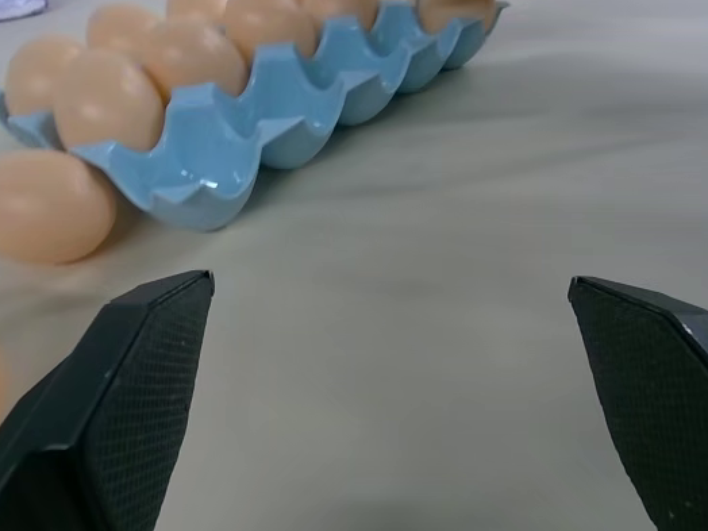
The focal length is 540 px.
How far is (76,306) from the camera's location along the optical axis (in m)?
0.182

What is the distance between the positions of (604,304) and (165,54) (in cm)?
19.3

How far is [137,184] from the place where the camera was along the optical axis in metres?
0.186

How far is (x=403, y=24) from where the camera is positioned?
0.912ft

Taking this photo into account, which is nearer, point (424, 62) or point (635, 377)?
point (635, 377)

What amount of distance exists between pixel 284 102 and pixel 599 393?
0.590ft

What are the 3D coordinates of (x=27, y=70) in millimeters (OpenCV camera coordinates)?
(-134, -80, 216)

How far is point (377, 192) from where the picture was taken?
22.3 cm

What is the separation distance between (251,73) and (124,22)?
0.060 metres

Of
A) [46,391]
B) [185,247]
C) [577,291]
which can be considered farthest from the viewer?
[185,247]

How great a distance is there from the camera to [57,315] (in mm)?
178

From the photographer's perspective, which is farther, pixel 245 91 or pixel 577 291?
pixel 245 91

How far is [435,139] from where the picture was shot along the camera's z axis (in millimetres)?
254

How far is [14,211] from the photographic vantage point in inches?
6.60

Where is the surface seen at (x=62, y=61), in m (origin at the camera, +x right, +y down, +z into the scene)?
(-0.120, -0.084, 0.216)

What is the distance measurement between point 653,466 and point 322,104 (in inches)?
7.63

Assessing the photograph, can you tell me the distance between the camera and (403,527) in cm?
11.4

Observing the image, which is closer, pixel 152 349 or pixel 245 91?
pixel 152 349

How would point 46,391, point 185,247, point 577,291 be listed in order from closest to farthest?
point 46,391 → point 577,291 → point 185,247

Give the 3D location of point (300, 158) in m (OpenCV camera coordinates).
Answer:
(-0.022, -0.044, 0.219)

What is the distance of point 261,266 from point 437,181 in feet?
0.277

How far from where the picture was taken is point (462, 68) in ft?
1.027

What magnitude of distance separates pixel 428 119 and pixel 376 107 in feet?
0.128
